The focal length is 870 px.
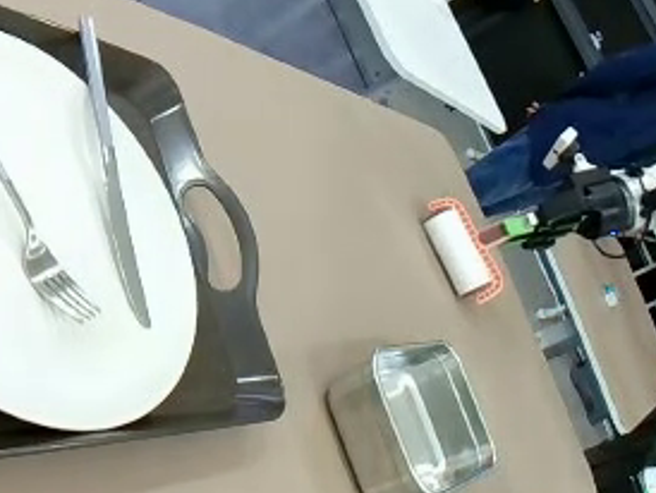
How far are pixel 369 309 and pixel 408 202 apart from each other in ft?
0.854

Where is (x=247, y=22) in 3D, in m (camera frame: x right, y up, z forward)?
(-0.272, 0.774, 2.928)

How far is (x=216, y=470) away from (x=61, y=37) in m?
0.302

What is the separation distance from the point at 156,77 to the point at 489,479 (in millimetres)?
538

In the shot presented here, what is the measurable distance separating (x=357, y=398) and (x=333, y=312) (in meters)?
0.123

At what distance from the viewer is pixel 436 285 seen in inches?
39.56

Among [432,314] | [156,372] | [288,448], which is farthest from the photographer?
[432,314]

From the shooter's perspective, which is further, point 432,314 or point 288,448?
point 432,314

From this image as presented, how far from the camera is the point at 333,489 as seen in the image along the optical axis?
24.95 inches

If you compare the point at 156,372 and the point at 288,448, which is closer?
the point at 156,372

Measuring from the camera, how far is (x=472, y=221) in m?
1.201

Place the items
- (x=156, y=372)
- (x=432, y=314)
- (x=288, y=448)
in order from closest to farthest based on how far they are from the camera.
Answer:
(x=156, y=372) → (x=288, y=448) → (x=432, y=314)

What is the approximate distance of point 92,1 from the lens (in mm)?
658

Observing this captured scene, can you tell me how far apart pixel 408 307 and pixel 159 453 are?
45.0cm

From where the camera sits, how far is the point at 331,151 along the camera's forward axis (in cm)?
92.1

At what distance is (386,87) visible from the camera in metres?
1.443

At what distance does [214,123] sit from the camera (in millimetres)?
735

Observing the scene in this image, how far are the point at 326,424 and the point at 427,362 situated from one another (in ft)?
0.442

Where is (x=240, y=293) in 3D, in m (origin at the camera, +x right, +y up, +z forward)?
(-0.061, -0.032, 0.606)

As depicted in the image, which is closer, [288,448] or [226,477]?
[226,477]

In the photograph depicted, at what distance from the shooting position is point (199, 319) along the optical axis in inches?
22.89

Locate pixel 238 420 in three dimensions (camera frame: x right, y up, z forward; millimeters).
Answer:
(-56, -109, 537)

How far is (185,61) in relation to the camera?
29.09 inches
